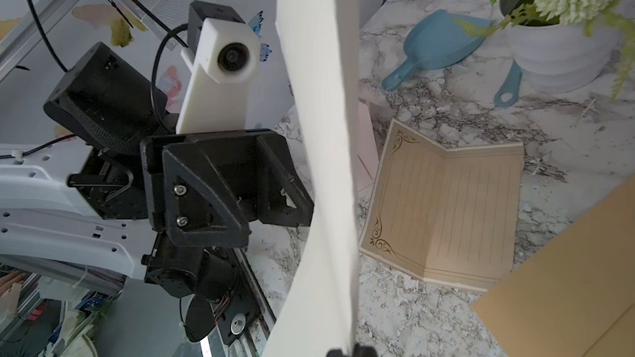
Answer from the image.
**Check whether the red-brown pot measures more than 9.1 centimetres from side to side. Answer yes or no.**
I can't answer that: there isn't a red-brown pot in the photo.

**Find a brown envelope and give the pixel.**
column 627, row 289

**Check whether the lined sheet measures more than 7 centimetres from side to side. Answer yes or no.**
Yes.

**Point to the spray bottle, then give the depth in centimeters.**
I can't find the spray bottle in this picture.

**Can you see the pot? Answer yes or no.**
Yes.

